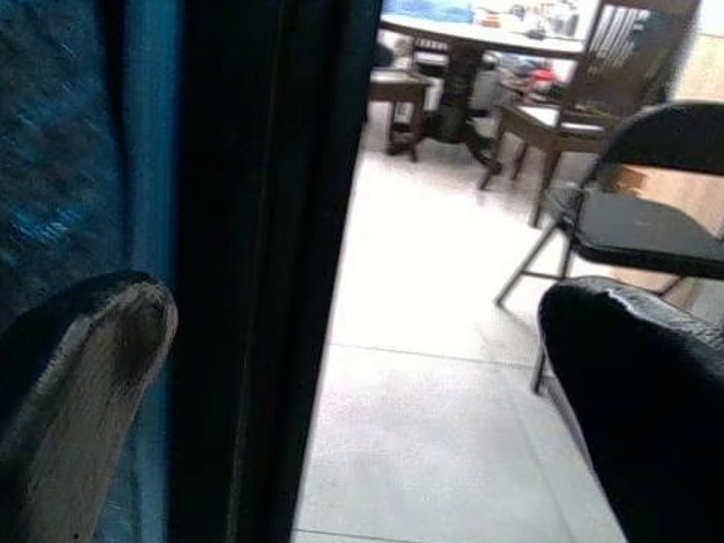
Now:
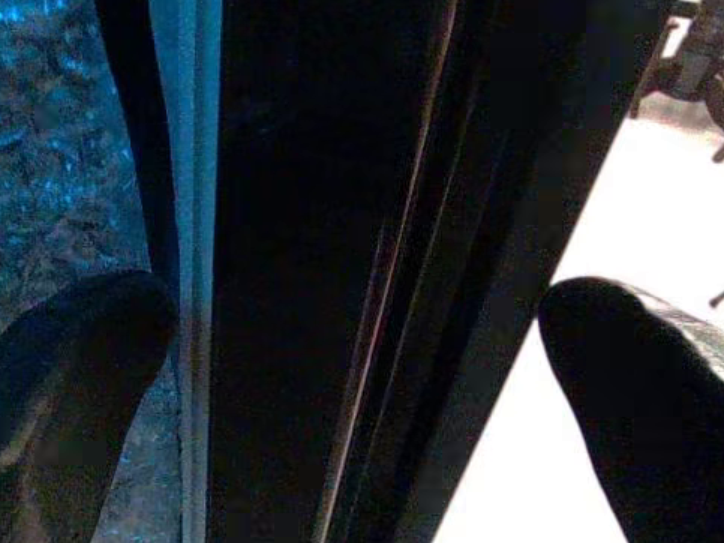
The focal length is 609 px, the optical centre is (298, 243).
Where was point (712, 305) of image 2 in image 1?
[498, 304]
